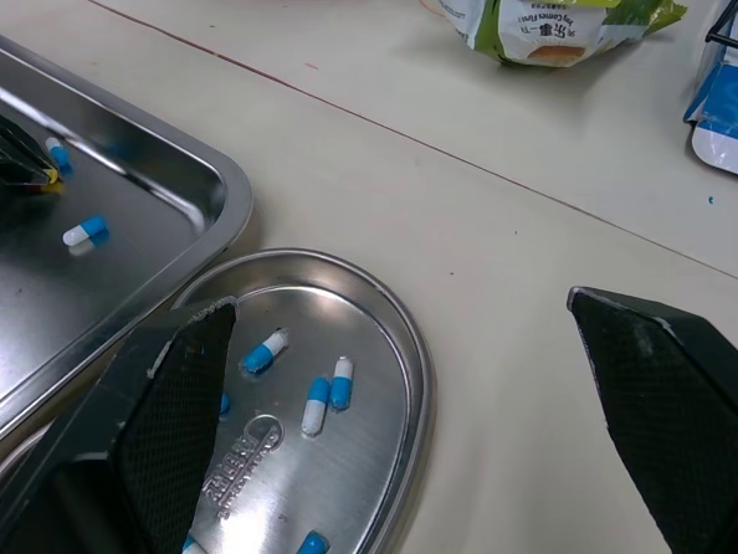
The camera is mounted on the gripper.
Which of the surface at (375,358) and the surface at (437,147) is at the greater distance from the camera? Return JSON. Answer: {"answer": "surface at (437,147)"}
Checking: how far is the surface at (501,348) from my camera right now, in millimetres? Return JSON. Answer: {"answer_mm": 206}
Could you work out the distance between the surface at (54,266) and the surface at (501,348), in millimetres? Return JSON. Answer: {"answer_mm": 207}
